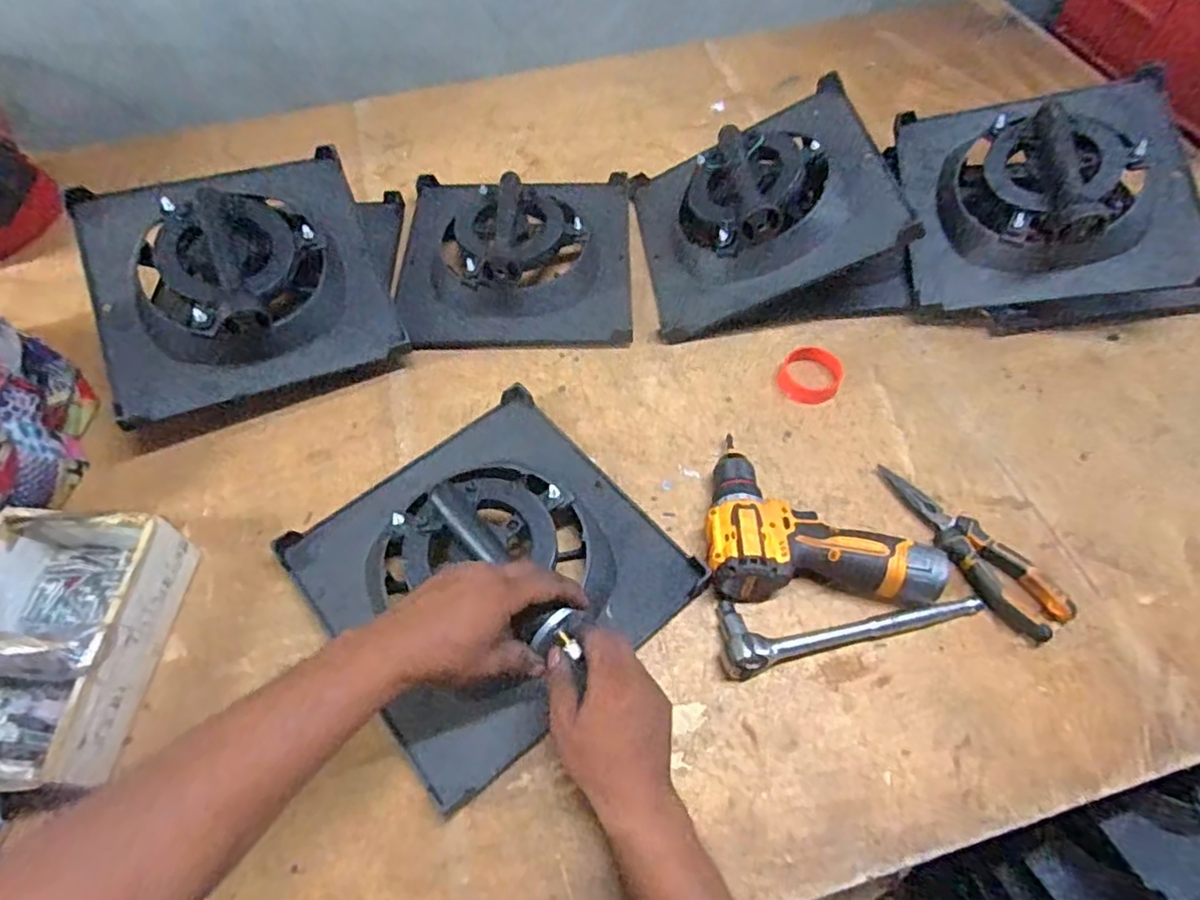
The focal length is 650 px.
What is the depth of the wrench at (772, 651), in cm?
58.1
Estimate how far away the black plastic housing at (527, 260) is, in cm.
81.4
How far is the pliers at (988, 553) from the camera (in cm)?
62.0
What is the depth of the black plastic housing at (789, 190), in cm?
76.8
